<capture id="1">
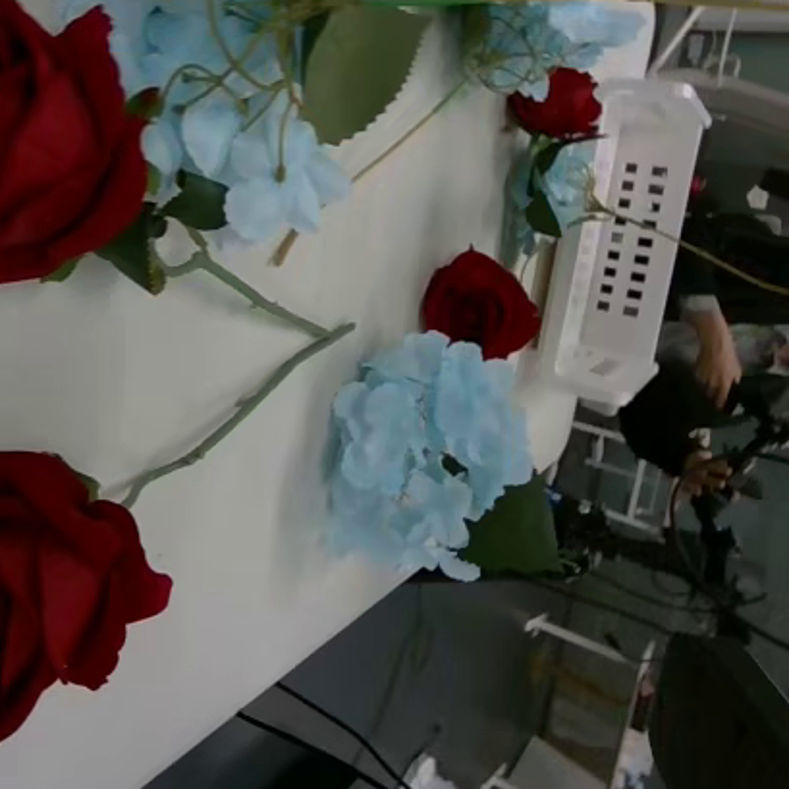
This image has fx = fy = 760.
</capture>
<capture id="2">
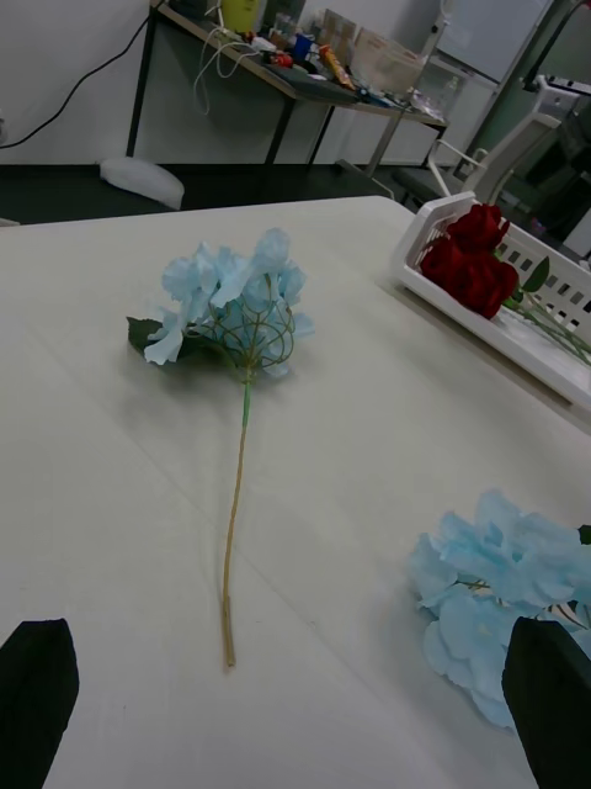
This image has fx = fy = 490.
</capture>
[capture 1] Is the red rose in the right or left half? left
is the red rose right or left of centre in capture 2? right
